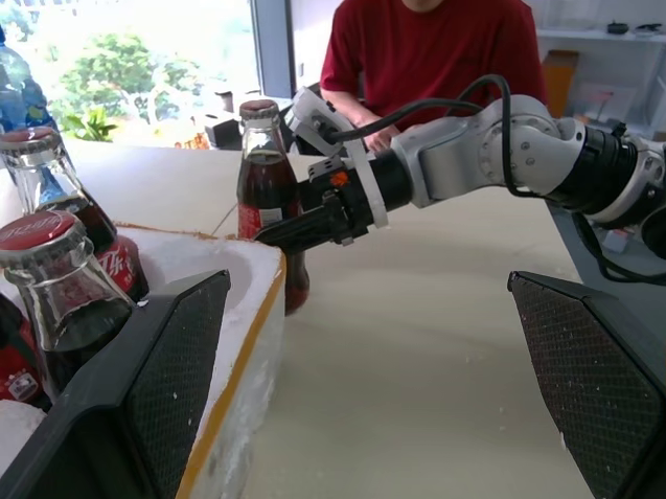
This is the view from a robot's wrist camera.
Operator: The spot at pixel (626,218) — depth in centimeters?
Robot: 29.9 centimeters
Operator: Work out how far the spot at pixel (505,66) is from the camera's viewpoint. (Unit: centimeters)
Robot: 84.4 centimeters
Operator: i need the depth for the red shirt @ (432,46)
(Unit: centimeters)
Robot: 86.4 centimeters
